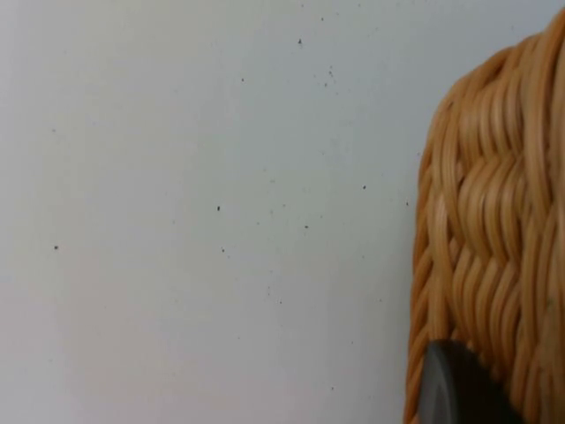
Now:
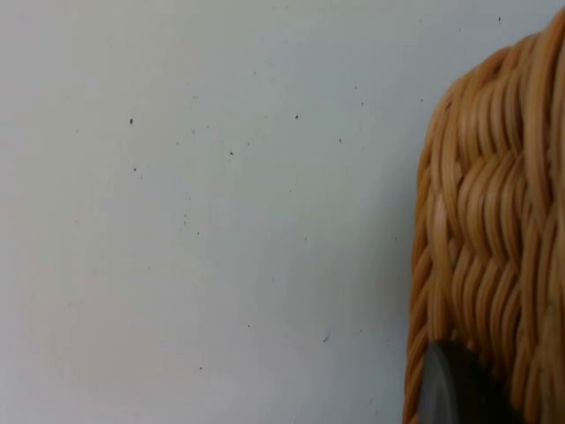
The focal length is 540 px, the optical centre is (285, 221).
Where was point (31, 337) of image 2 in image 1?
[140, 408]
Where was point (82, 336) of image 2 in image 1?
[183, 405]
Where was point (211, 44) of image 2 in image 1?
[284, 132]
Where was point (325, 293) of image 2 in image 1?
[404, 353]
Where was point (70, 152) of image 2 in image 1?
[168, 240]
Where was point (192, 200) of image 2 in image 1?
[273, 273]
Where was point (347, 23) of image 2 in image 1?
[406, 97]
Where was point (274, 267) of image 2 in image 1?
[353, 330]
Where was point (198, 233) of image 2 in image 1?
[280, 303]
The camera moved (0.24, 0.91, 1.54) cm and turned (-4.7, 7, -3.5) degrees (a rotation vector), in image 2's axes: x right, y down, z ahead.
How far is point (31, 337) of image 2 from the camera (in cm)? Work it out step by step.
Match in image 1: (140, 408)
Lens distortion: small
Corrected for the turn = (140, 408) rotated by (4.7, -7, 3.5) degrees = (61, 355)
Disparity in x = 61 - 31 = 30 px
Pixels from centre = 61 - 285 = -224 px
Depth = (focal length * move right - pixels from centre * move ahead) / disparity = (540 * 0.24 - (-224) * 1.54) / 30 = (129.6 - (-344.96)) / 30 = 474.56 / 30 = 15.8 cm
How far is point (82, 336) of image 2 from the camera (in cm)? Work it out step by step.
Match in image 1: (183, 405)
Lens distortion: small
Corrected for the turn = (183, 405) rotated by (4.7, -7, 3.5) degrees = (106, 353)
Disparity in x = 106 - 82 = 24 px
Pixels from centre = 106 - 285 = -179 px
Depth = (focal length * move right - pixels from centre * move ahead) / disparity = (540 * 0.24 - (-179) * 1.54) / 24 = (129.6 - (-275.66)) / 24 = 405.26 / 24 = 16.9 cm
